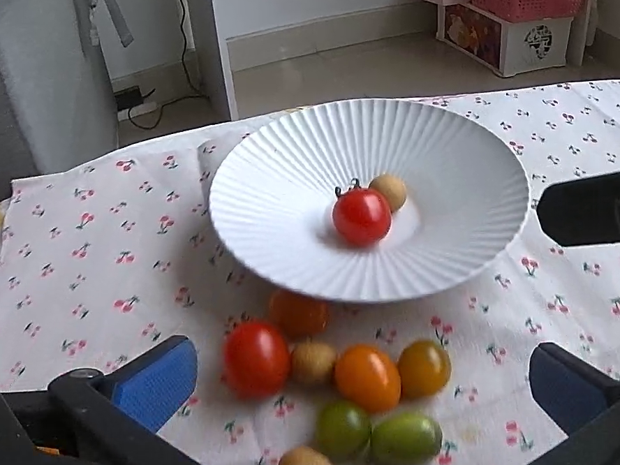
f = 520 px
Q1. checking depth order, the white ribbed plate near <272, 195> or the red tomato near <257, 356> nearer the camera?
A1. red tomato

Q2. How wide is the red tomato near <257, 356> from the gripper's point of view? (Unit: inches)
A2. 1.4

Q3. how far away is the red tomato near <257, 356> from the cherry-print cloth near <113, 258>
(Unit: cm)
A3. 16.8

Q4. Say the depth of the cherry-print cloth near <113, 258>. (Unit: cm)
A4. 35.5

